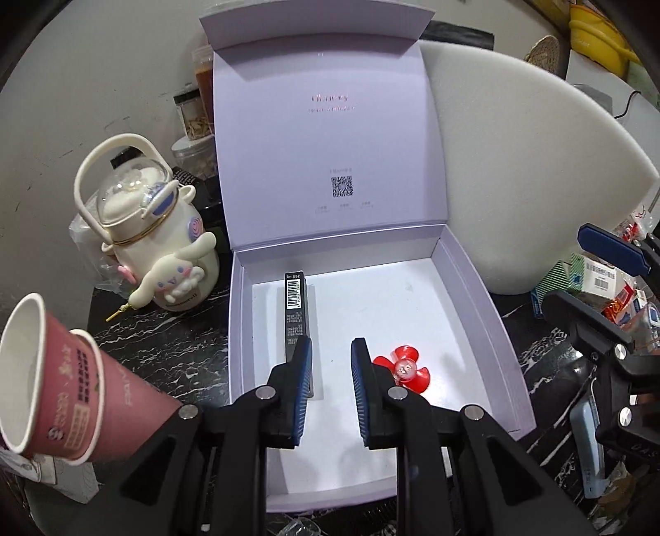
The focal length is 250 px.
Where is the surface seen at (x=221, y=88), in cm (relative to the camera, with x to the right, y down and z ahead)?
(-10.4, -18.4, 17.8)

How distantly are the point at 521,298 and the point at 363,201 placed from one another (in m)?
0.23

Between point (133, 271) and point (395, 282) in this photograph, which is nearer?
point (133, 271)

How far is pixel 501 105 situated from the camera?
14.4 centimetres

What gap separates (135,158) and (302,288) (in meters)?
0.20

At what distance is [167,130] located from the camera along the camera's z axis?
0.983ft

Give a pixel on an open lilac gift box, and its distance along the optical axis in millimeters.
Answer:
(474, 297), 214 millimeters

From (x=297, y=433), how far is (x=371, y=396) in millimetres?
28

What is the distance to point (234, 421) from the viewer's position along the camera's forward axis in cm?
6.3

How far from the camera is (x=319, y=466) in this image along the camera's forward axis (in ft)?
0.55

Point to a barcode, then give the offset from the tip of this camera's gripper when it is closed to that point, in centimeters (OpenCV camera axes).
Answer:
[293,294], offset (-3.2, -2.0, 10.4)

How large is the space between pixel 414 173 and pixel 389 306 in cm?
13.8

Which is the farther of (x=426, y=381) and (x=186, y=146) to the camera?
(x=186, y=146)

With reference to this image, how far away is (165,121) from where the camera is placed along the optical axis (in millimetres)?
286

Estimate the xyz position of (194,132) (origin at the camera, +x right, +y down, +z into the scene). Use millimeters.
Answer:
(-200, -218, 293)

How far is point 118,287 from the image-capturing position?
0.791 ft

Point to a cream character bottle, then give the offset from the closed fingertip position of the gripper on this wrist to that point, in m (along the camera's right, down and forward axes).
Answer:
[165,248], offset (-0.138, -0.061, 0.050)

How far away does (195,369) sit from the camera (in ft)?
0.72

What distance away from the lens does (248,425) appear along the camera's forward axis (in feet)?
0.20

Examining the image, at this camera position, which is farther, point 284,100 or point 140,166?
point 284,100

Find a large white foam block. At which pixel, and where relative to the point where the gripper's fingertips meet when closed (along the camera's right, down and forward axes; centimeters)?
(515, 164), offset (16.9, -13.8, 3.5)
